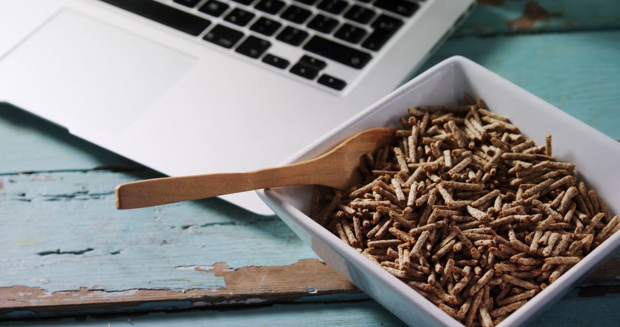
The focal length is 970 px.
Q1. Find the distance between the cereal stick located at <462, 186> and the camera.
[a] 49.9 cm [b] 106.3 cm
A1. a

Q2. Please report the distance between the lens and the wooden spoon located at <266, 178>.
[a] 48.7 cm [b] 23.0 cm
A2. a

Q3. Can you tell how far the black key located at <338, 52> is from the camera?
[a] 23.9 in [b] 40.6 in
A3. a

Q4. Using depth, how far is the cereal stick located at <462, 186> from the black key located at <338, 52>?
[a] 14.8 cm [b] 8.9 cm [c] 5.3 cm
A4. a

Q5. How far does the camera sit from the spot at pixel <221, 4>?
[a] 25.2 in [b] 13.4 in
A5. a

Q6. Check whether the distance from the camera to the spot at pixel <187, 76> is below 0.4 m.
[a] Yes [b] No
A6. b

